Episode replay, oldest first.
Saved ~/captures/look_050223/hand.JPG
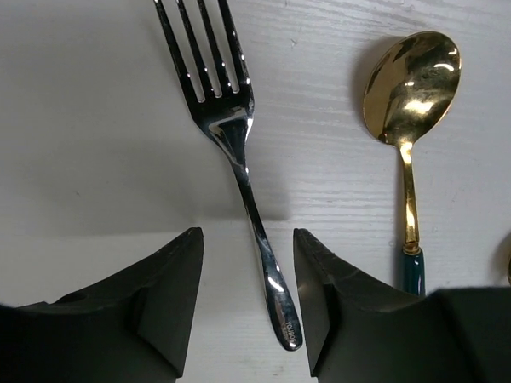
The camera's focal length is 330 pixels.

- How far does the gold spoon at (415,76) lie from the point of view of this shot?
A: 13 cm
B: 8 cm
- A
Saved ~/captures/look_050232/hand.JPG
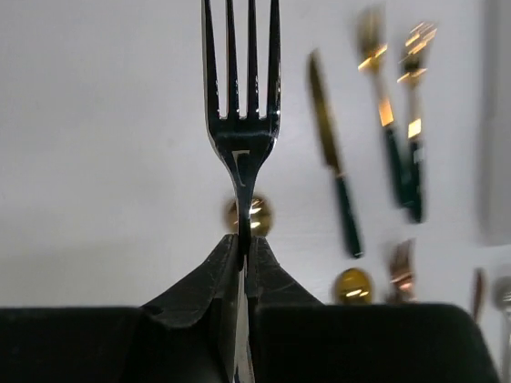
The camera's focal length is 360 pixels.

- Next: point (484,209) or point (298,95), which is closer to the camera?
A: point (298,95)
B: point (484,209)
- A
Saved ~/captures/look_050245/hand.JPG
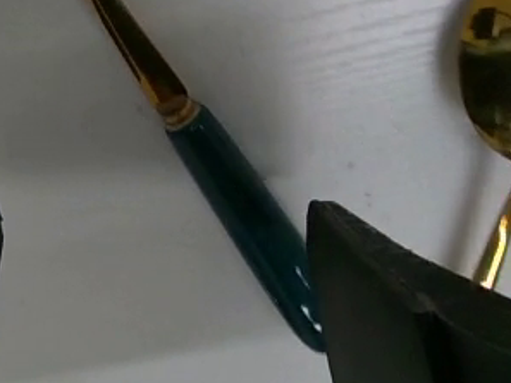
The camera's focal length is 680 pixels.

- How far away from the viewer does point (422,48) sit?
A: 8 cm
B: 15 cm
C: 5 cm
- B
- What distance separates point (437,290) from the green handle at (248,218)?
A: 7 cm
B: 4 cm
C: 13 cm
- A
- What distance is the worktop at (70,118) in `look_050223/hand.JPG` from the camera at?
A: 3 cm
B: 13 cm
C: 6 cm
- B
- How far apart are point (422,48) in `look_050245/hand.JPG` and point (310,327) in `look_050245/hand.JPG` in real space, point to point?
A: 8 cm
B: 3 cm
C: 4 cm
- A
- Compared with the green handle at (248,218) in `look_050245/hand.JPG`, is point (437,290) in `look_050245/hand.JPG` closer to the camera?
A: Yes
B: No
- A
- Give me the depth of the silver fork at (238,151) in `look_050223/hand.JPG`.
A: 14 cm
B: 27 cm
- A
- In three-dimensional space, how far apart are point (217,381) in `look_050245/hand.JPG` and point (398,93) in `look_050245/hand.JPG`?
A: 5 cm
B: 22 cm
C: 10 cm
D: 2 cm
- C
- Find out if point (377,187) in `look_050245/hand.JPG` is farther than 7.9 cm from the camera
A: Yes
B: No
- A
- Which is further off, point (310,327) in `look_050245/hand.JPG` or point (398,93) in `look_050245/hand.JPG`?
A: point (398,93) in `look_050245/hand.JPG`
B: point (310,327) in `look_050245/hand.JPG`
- B
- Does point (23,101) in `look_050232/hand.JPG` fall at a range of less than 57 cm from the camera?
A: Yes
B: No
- A
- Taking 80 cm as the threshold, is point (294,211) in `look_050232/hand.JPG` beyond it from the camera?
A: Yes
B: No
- B
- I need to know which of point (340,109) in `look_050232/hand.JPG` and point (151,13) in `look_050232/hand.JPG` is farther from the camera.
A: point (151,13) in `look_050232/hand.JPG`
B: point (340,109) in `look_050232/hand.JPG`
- B
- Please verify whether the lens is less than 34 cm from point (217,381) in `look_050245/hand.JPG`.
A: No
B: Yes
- B
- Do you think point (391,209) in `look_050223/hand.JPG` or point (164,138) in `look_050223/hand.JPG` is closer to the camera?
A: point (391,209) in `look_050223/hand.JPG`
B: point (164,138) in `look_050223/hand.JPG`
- B
